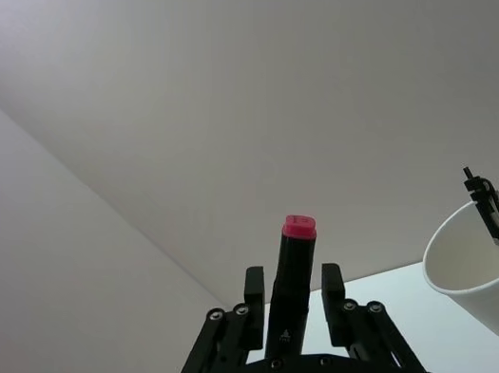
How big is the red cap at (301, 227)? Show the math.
Physical span ≈ 1.3 cm
Endpoints: (283, 226), (315, 228)
Apparent span = √((315 - 283)² + (228 - 226)²) = 32 px
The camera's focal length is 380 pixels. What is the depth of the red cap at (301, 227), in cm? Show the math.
Depth = focal length × physical span / apparent span = 380 × 1.3 / 32 = 15.4 cm
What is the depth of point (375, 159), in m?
0.41
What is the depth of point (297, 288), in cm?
15.2
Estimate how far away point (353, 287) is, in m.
0.56
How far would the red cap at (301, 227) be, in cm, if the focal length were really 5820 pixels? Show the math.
Depth = focal length × physical span / apparent span = 5820 × 1.3 / 32 = 236.4 cm
